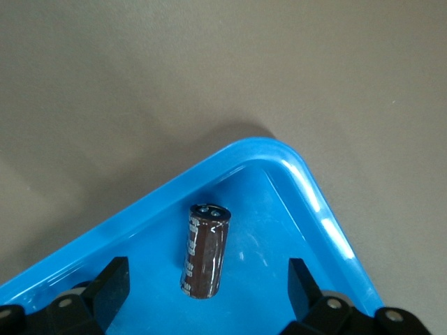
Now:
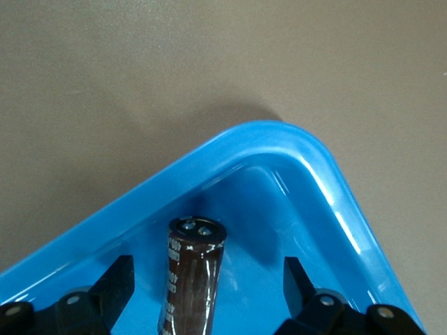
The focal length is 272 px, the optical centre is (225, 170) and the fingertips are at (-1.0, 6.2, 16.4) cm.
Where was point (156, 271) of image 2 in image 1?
[179, 242]
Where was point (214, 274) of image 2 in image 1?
[221, 243]
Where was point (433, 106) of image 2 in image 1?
[385, 126]
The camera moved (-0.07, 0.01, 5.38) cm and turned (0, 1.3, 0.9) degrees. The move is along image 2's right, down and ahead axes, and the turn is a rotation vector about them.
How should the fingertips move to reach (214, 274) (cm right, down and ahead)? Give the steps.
Match in image 1: (221, 243)
Lens distortion: small
Corrected for the turn = (221, 243) rotated by (0, -1.3, -0.9) degrees = (216, 243)
Shift in y = 243 − 274 = -31 px
Pixels from centre = 243 − 170 = 73 px
Depth = (focal length × move down − pixels from centre × move ahead) / shift = (272 × 0.01 − 73 × 5.38) / (-31) = (2.72 − 392.74) / (-31) = -390.02 / (-31) = 12.6 cm
Right of the camera = (x − centre x) × depth / focal length = (214 − 225) × 12.6 / 272 = -0.5 cm
Down from the camera = (y − centre y) × depth / focal length = (274 − 170) × 12.6 / 272 = 4.8 cm
Offset = (right, down, depth) − fingertips = (-0.5, 4.8, 12.6) − (-1.0, 6.2, 16.4) = (0.5, -1.4, -3.8) cm
Would the fingertips close on that exact spot? maybe
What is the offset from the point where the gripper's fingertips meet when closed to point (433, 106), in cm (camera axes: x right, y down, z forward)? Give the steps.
Match in image 1: (385, 126)
Lens distortion: small
Corrected for the turn = (385, 126) rotated by (0, -1.3, -0.9) degrees = (376, 124)
Shift in x = 376 − 433 = -57 px
Pixels from centre = 376 − 225 = 151 px
Depth = (focal length × move right − pixels from centre × move ahead) / shift = (272 × (-0.07) − 151 × 5.38) / (-57) = (-19.04 − 812.38) / (-57) = -831.42 / (-57) = 14.6 cm
Right of the camera = (x − centre x) × depth / focal length = (433 − 225) × 14.6 / 272 = 11.2 cm
Down from the camera = (y − centre y) × depth / focal length = (106 − 170) × 14.6 / 272 = -3.4 cm
Offset = (right, down, depth) − fingertips = (11.2, -3.4, 14.6) − (-1.0, 6.2, 16.4) = (12.2, -9.6, -1.8) cm
Would the fingertips close on that exact spot? no
